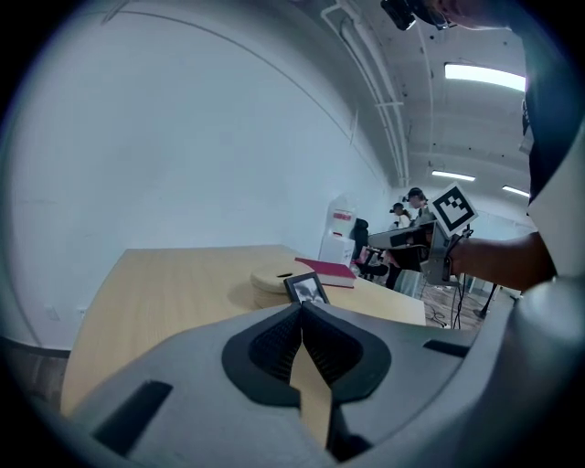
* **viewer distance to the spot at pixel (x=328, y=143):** 50.5 inches.
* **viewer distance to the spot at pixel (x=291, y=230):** 46.5 inches.
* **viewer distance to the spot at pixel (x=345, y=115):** 55.2 inches.
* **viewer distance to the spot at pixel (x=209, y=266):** 20.3 inches.
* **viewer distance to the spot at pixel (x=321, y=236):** 60.2 inches.
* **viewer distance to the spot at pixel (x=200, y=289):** 14.4 inches.
